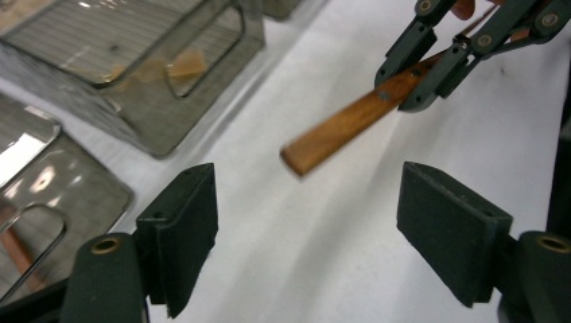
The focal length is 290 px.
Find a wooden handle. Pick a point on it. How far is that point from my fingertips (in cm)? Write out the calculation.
Where the fingertips would meet: pixel (310, 181), depth ≈ 11.4 cm
Wooden handle: pixel (310, 150), depth ≈ 12.6 cm
Ahead = object depth - fingertip depth = 12.6 - 11.4 = 1.2 cm
Right of the fingertips ≈ 0.1 cm
Down from the fingertips ≈ -1.3 cm
Distance = √(ahead² + right² + down²) = √(1.2² + 0.1² + (-1.3)²) = 1.8 cm
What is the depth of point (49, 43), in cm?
28.8
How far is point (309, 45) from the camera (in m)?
0.273
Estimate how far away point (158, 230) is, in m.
0.064
